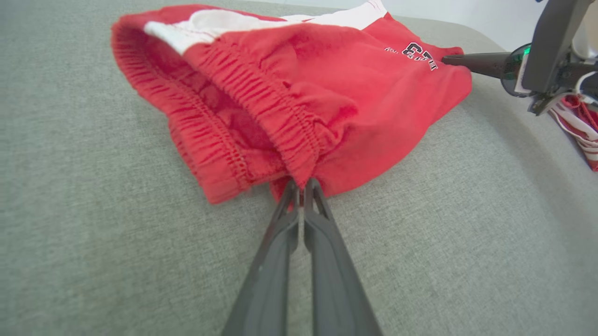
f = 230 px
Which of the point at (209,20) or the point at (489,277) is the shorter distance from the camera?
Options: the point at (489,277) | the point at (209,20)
the point at (209,20)
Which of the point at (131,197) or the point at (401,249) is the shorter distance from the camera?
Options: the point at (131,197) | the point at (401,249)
the point at (131,197)
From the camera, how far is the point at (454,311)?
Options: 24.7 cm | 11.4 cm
11.4 cm
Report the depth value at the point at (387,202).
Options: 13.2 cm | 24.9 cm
13.2 cm
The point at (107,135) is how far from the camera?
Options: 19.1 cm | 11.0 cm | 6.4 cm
11.0 cm
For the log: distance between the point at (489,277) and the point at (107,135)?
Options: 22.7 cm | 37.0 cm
22.7 cm
